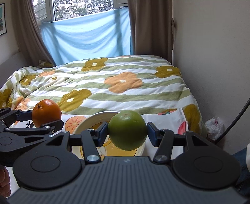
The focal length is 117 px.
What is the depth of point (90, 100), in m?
0.712
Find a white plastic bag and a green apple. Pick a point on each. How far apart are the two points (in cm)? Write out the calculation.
White plastic bag: at (214, 125), depth ≈ 58.3 cm
Green apple: at (127, 131), depth ≈ 12.0 cm
Difference across the image ≈ 59.9 cm
Depth difference = 58.3 - 12.0 = 46.3 cm
Total distance = √(difference across the image² + depth difference²) = √(59.9² + 46.3²) = 75.7 cm
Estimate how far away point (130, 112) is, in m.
0.133
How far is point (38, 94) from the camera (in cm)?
85.9
